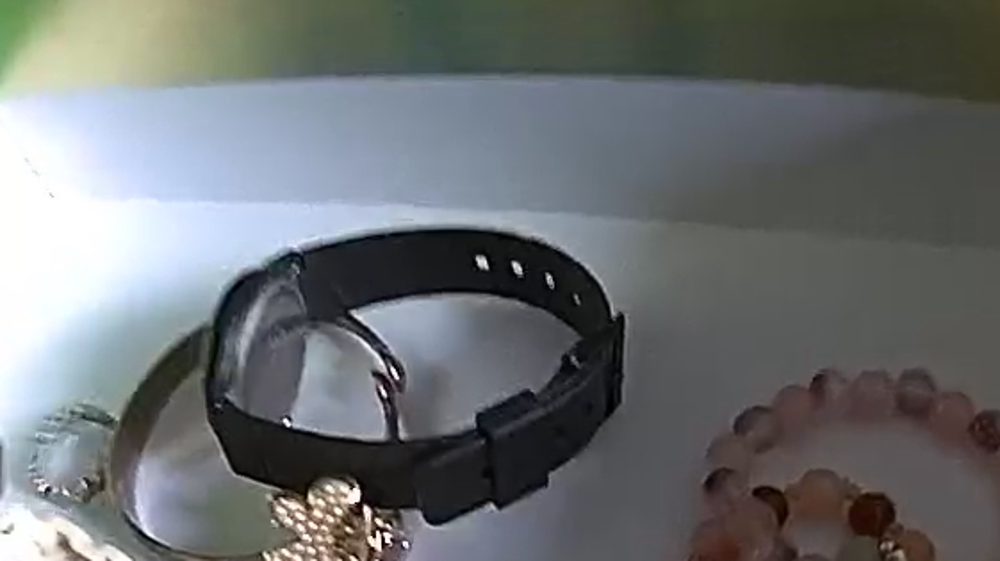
Reading across the image the way English is read, which one comes later, the gold brooch or the black watch? the black watch
Suppose the camera faces due south. Is the black watch on the east or west side of the gold brooch? west
